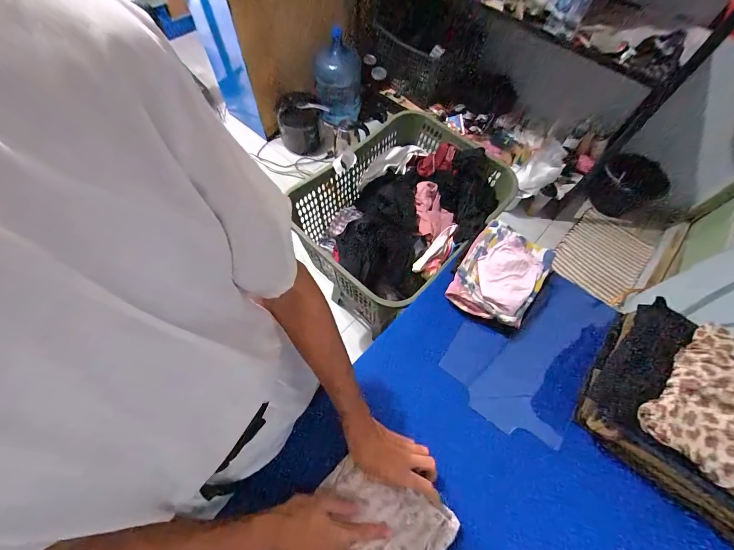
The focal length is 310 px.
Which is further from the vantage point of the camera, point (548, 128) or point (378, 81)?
point (378, 81)

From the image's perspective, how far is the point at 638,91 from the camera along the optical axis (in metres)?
1.32

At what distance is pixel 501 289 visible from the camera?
602 millimetres

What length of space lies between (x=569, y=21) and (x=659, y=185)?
3.050ft

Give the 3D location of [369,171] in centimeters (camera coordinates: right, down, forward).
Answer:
(0.6, -32.6, 98.8)

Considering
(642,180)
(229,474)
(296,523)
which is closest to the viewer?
(229,474)

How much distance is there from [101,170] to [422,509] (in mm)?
541

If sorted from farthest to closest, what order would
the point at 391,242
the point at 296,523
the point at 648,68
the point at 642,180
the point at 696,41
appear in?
the point at 642,180 → the point at 648,68 → the point at 696,41 → the point at 391,242 → the point at 296,523

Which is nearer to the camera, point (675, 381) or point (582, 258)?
point (675, 381)

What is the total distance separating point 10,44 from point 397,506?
580mm

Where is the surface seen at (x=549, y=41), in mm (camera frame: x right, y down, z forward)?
(747, -956, 1282)

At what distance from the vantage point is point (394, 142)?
1.01 m

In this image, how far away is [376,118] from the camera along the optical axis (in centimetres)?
193.8

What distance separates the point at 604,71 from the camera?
49.68 inches

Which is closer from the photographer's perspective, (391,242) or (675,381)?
(675,381)

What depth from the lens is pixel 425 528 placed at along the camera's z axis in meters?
0.45

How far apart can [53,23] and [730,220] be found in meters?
2.34

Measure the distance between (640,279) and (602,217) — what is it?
0.37 metres

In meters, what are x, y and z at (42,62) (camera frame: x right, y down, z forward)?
(-0.134, -0.088, 0.130)

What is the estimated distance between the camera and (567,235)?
5.445 feet

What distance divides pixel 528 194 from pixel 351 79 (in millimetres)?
1168

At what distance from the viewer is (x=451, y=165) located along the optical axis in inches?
35.52

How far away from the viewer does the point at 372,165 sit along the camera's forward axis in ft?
3.23
